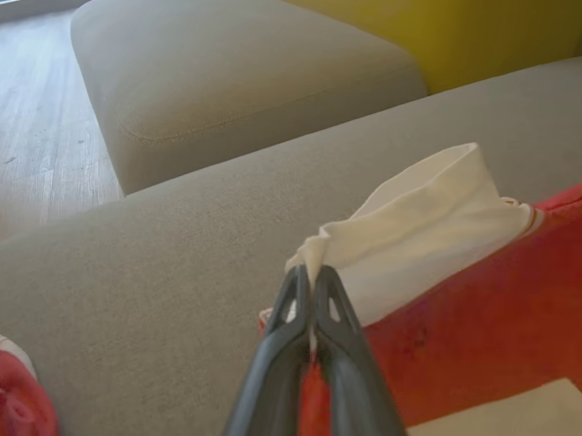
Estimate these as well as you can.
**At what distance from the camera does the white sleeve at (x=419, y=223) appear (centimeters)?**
about 13.4 centimeters

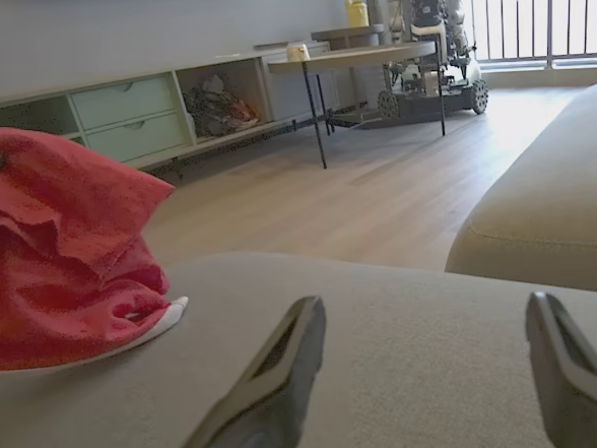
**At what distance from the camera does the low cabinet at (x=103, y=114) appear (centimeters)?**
about 206.3 centimeters

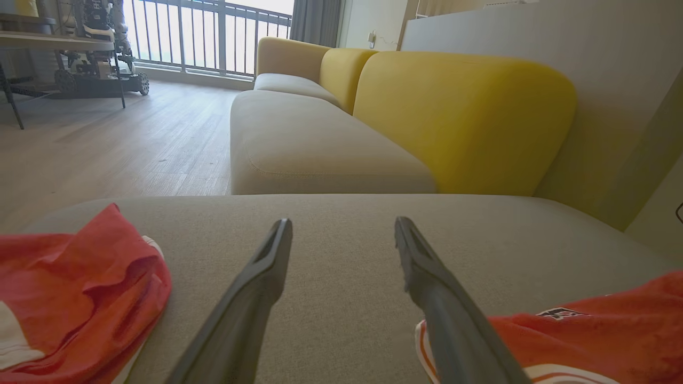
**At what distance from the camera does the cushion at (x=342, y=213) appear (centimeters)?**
about 40.0 centimeters

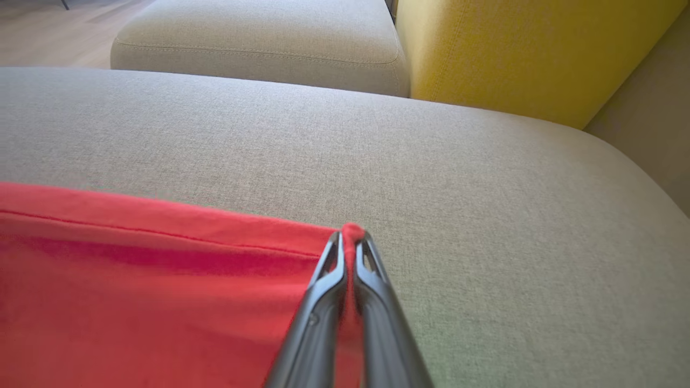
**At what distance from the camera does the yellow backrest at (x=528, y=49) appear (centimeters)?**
about 33.0 centimeters

